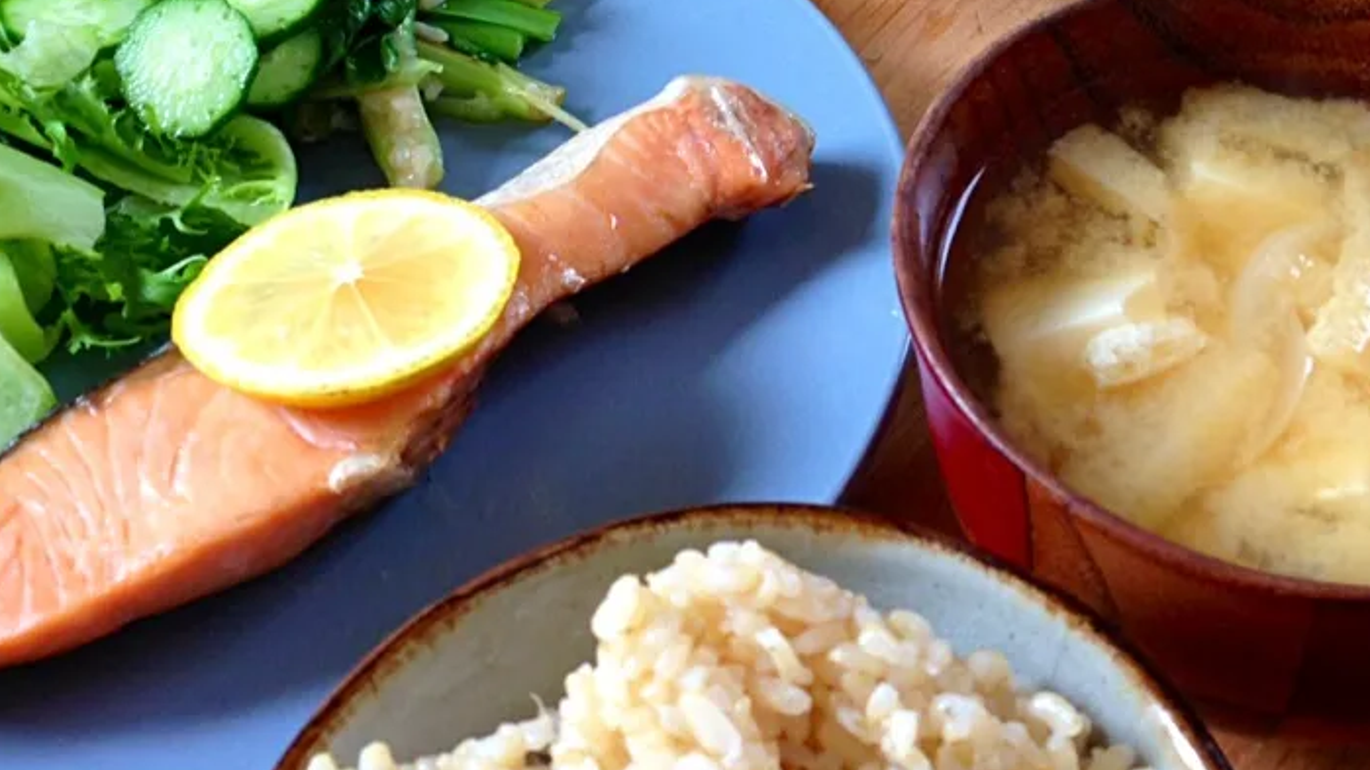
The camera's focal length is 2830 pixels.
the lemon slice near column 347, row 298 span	62 millimeters
